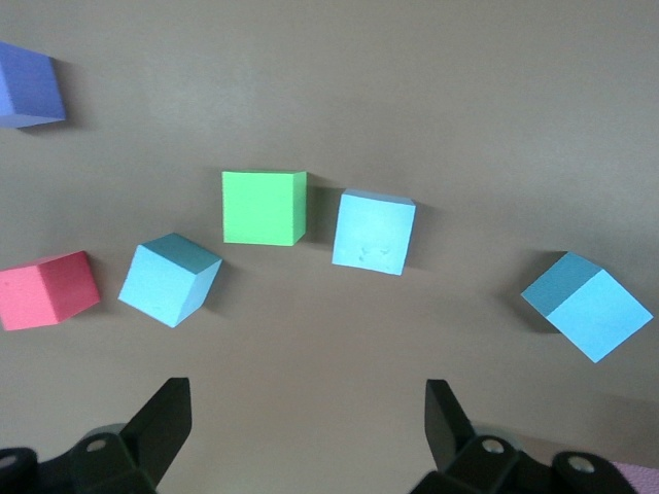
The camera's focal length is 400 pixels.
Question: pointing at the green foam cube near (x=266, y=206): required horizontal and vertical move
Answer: left 4.5 cm and up 8.5 cm

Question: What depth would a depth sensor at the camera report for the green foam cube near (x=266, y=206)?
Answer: 33.2 cm

